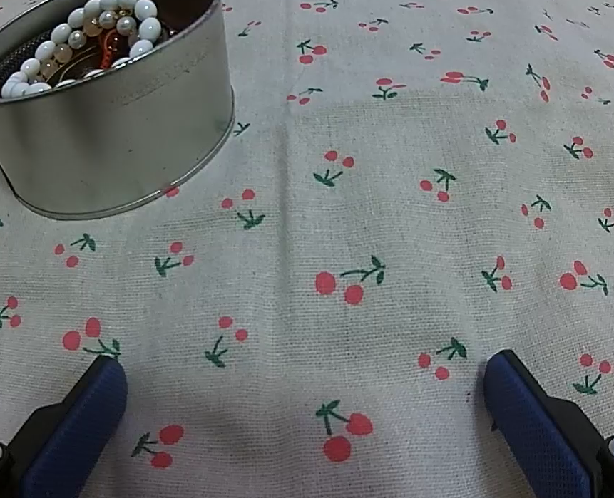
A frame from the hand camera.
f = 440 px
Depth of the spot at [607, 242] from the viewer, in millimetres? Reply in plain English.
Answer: The distance between the lens and the spot at [607, 242] is 124 mm.
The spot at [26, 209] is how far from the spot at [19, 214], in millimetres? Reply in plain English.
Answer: The real-world distance between the spot at [19, 214] and the spot at [26, 209] is approximately 3 mm.
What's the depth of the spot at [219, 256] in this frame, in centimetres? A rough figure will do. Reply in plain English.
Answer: In this image, the depth of the spot at [219, 256] is roughly 12 cm.
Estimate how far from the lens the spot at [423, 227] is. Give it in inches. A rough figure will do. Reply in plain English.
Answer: From the lens, the spot at [423, 227] is about 5 in away.
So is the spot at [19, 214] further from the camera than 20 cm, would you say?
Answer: No
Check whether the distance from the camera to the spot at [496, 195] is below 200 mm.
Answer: Yes
